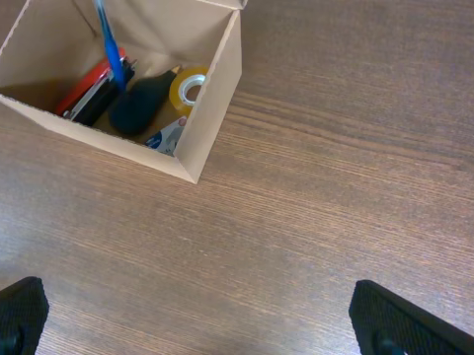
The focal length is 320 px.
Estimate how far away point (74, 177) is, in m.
0.36
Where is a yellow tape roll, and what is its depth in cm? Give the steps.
Pixel: (190, 79)
Edges: (176, 109), (194, 67)
Apparent size = sqrt((194 - 176)^2 + (109 - 67)^2) = 46 px
True size: about 5.0 cm
Depth = focal length * true size / apparent size = 320 * 5.0 / 46 = 34.8 cm
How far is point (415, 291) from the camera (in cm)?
28.5
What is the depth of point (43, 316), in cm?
9.5
